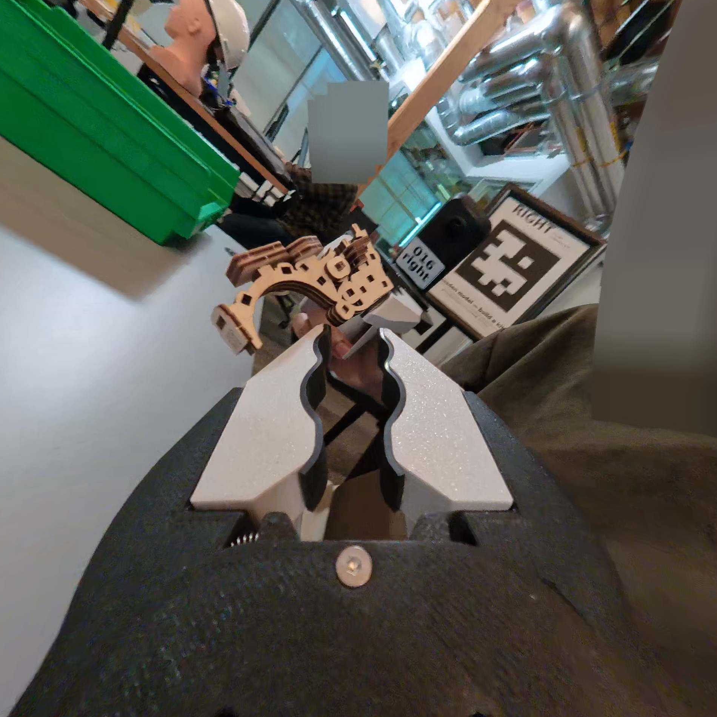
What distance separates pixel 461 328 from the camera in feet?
2.23

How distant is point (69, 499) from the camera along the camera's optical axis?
0.424ft

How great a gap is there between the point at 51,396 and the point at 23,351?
0.03 metres

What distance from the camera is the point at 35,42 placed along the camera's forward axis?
24.6 cm

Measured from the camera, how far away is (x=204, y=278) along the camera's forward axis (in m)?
0.37

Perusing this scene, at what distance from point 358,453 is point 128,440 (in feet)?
5.04

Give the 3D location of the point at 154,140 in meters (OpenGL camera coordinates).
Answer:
(-0.193, 0.206, -0.290)

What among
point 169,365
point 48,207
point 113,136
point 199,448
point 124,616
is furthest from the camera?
point 113,136

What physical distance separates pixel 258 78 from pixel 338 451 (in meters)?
6.22

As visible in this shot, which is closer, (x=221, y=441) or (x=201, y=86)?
(x=221, y=441)

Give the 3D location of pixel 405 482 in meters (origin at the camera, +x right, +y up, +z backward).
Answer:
(0.011, -0.029, -0.070)

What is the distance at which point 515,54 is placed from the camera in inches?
81.65

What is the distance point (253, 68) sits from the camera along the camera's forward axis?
4872 millimetres

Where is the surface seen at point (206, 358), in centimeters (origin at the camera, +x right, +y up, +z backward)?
(-13.0, 0.0, -26.2)

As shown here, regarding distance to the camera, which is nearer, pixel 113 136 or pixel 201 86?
pixel 113 136

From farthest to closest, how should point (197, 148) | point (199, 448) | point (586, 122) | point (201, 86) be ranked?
point (586, 122) → point (201, 86) → point (197, 148) → point (199, 448)

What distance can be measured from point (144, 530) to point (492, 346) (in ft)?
1.27

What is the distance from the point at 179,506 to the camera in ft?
0.21

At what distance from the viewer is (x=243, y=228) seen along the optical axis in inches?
70.51

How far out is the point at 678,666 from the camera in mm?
131

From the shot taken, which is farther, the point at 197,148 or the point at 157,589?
the point at 197,148

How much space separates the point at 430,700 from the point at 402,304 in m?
0.15
